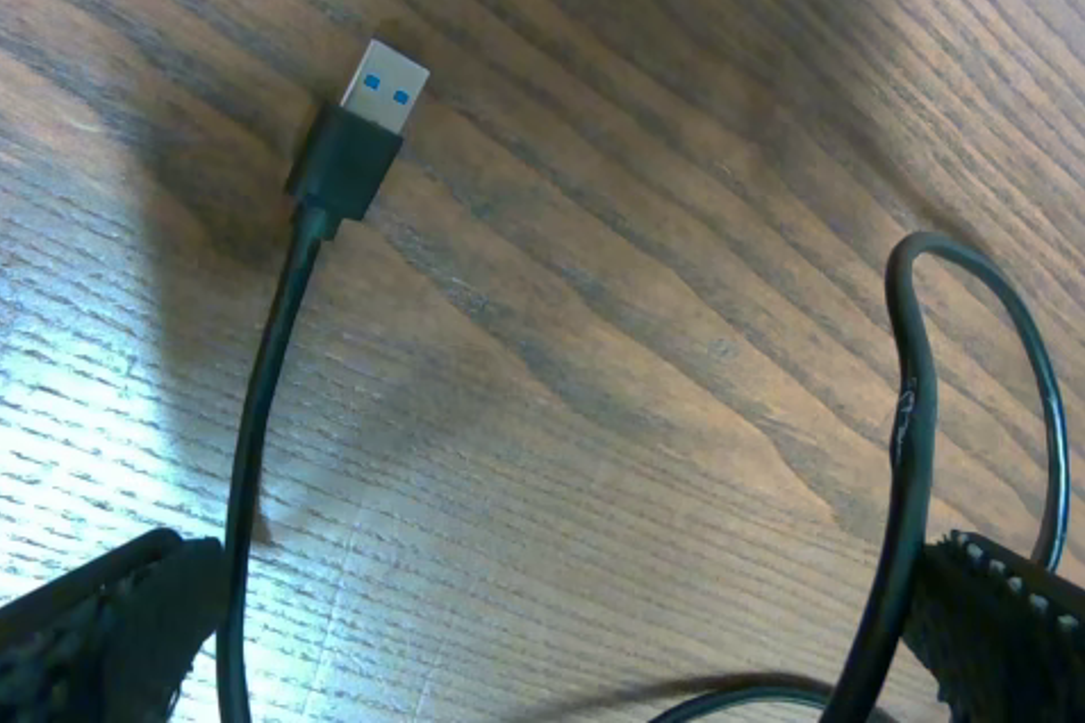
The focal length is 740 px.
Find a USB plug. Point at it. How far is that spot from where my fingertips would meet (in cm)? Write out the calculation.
Where the fingertips would meet: at (560, 576), depth ≈ 9.5 cm
USB plug: at (351, 144), depth ≈ 12.8 cm
Forward = object depth - fingertip depth = 12.8 - 9.5 = 3.3 cm
Right of the fingertips ≈ -3.7 cm
Down from the fingertips ≈ -6.3 cm
Distance = sqrt(forward^2 + right^2 + down^2) = sqrt(3.3^2 + (-3.7)^2 + (-6.3)^2) = 8.0 cm
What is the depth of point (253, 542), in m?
0.14
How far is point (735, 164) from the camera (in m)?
0.16
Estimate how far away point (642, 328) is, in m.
0.16
